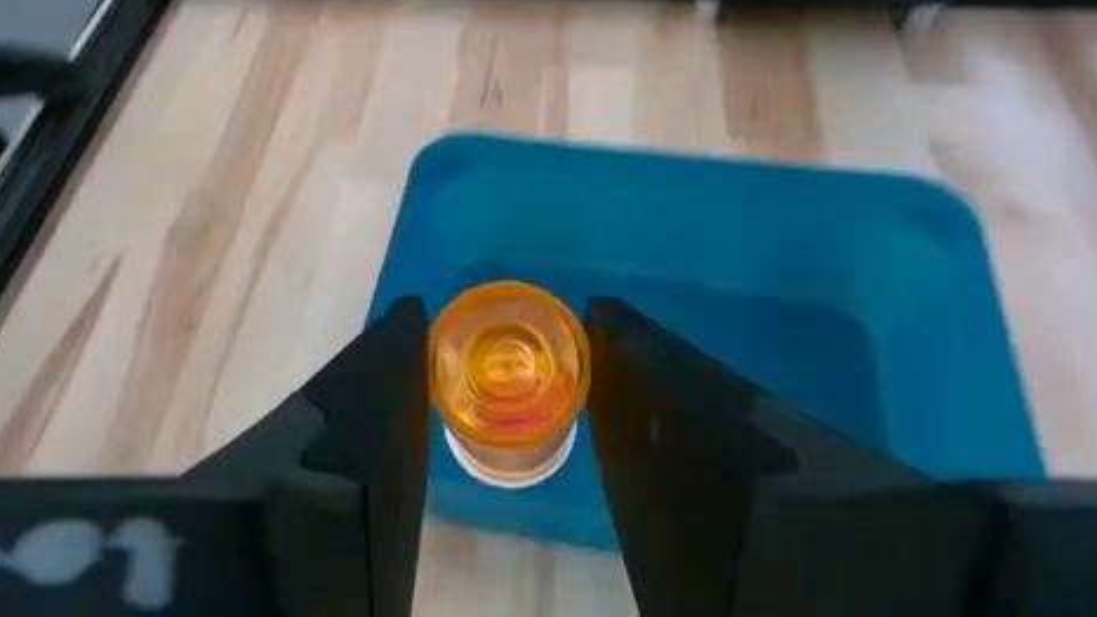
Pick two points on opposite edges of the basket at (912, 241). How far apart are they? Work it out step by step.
Real size ≈ 18.6 cm
Opposite edges: (411, 175), (1011, 353)
Size in pixels = √((1011 − 411)² + (353 − 175)²) = 626 px
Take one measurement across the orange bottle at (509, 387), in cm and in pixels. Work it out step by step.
Real size ≈ 2.7 cm
Opposite edges: (509, 281), (509, 486)
Size in pixels = 486 − 281 = 205 px
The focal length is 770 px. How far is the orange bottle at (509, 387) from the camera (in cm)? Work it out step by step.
Distance = focal length × real size ÷ size in pixels = 770 × 2.7 ÷ 205 = 10.1 cm
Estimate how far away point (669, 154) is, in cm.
26.5
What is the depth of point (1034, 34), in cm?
36.8
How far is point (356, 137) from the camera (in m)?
0.367
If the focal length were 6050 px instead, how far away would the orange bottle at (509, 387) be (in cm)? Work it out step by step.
Distance = focal length × real size ÷ size in pixels = 6050 × 2.7 ÷ 205 = 79.7 cm
